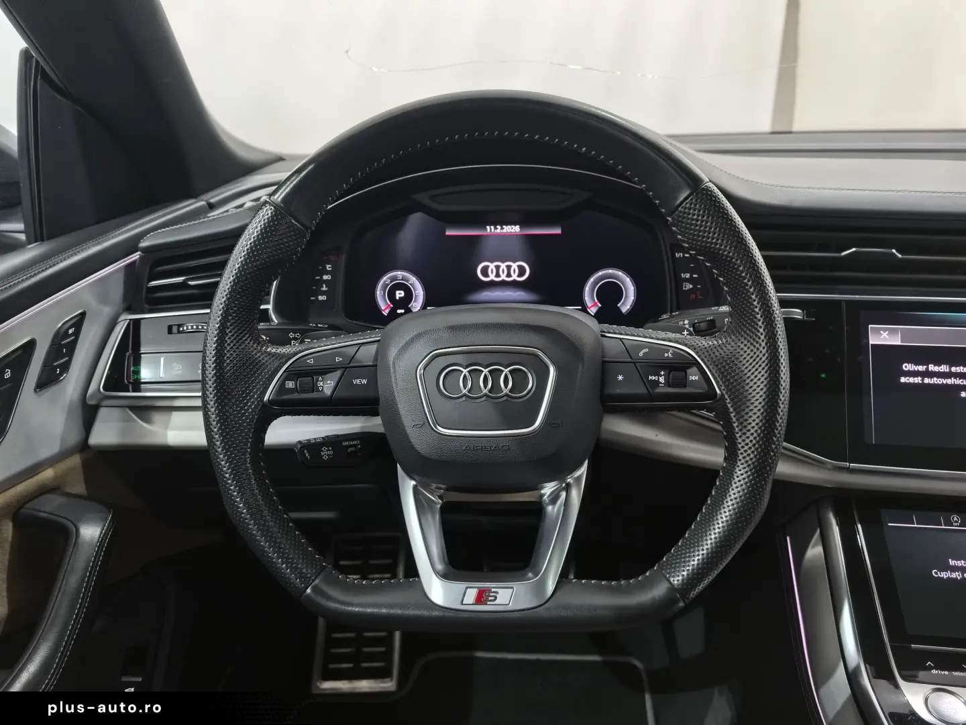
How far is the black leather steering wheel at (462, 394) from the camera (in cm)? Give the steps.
Edge pixels: (202, 372), (789, 372)
Real size ≈ 38.3 cm
Size in the image = 789 − 202 = 587 px
Focal length ≈ 750 px
Distance from the camera = focal length × real size / size in the image = 750 × 38.3 / 587 = 48.9 cm
